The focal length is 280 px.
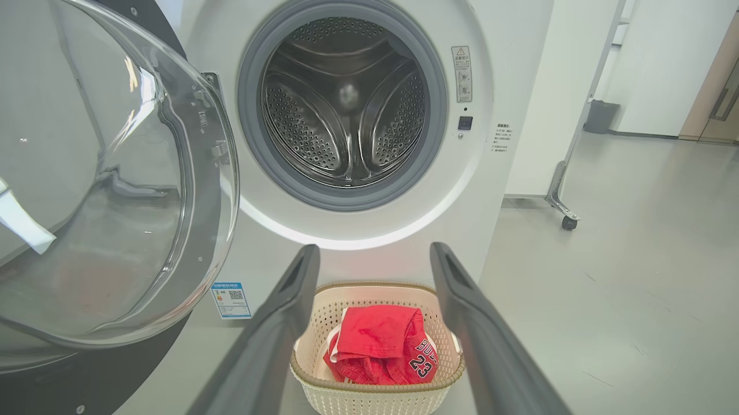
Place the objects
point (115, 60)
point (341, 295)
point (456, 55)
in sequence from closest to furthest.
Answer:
point (115, 60) → point (456, 55) → point (341, 295)

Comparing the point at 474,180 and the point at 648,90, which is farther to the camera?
the point at 648,90

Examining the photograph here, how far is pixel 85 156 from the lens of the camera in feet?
0.696

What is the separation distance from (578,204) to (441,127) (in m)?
1.160

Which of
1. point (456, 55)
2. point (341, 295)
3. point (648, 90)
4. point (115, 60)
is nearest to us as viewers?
point (115, 60)

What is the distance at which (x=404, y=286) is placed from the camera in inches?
22.88

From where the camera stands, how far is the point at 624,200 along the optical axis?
129.8cm

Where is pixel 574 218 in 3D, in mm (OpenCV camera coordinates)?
(763, -8, 1047)

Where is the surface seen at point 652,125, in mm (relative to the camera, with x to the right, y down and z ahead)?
(2575, -877, 2480)

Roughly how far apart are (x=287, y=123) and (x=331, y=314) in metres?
0.382

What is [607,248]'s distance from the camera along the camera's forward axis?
0.966m

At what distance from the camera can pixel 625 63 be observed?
2.251m

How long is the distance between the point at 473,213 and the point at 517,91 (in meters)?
0.205

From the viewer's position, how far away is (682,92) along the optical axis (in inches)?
91.46

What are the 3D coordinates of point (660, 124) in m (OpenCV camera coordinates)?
(2.652, -0.888, 2.472)

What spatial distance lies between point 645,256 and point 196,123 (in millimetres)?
1296

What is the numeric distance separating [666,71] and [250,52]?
3420 mm

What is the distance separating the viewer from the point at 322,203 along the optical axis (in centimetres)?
49.5

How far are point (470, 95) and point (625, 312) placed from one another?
29.05 inches

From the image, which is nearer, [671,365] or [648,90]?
[671,365]

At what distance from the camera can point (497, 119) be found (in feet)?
1.391

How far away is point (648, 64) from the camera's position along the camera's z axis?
2.237 metres
